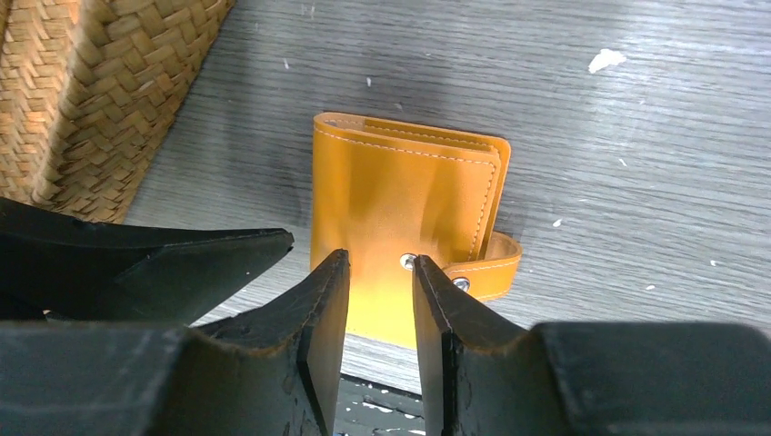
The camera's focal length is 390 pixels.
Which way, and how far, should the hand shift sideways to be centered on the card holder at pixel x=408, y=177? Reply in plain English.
The left-right offset of the card holder with respect to the end effector is 11mm to the right.
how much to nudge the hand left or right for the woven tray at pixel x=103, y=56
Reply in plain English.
The sideways correction needed to align the end effector with the woven tray is 81mm to the left.
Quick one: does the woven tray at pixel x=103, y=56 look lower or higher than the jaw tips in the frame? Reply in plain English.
In the frame, the woven tray at pixel x=103, y=56 appears higher than the jaw tips.
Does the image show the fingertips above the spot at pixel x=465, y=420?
Yes.
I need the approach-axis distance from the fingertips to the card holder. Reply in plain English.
Along the tool axis, the card holder sits beyond the tool tip by 21mm.
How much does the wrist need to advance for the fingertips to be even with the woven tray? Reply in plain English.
Along where the gripper points, the separation between its tips and the woven tray is 28mm.
